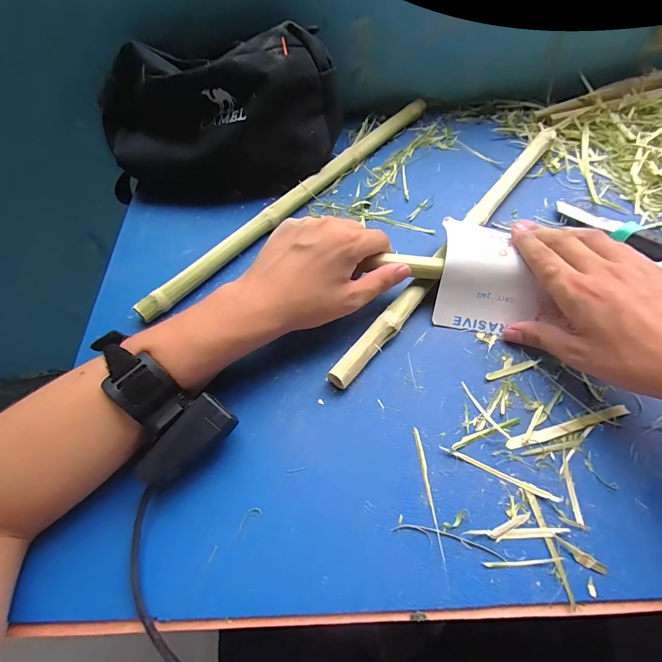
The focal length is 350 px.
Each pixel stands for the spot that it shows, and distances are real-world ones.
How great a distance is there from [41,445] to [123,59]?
1.391ft

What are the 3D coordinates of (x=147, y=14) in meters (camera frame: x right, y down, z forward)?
(-0.227, -0.391, 0.435)

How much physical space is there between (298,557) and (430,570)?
88 mm

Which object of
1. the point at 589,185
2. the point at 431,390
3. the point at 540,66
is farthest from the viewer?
the point at 540,66

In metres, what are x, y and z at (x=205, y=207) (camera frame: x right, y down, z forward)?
(-0.156, -0.154, 0.438)

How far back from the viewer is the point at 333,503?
257 millimetres

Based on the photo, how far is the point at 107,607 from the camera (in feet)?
0.829

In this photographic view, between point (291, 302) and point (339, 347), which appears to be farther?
point (339, 347)

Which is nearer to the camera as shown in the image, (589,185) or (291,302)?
(291,302)

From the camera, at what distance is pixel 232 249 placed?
0.378 meters

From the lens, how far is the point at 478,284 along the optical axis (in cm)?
31.7

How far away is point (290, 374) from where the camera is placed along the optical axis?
0.314 metres

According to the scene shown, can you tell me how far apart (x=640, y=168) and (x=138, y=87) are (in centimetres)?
59.8

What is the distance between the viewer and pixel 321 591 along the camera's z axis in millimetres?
229

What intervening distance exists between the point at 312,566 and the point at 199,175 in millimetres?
424

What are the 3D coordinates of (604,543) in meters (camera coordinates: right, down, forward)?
(0.184, 0.143, 0.236)

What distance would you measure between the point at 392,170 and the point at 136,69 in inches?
12.46

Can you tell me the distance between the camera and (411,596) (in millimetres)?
226

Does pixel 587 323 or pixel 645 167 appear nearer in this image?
pixel 587 323

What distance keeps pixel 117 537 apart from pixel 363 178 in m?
0.441

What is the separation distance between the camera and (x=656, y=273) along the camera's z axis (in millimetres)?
254

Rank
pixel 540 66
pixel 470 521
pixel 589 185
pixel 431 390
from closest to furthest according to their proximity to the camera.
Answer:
pixel 470 521 → pixel 431 390 → pixel 589 185 → pixel 540 66

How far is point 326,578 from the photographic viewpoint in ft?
0.762
